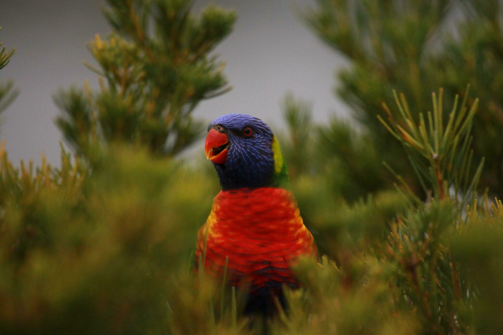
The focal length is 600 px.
Input: Give your best guess for how wide the bird is.
Output: 6.7 cm
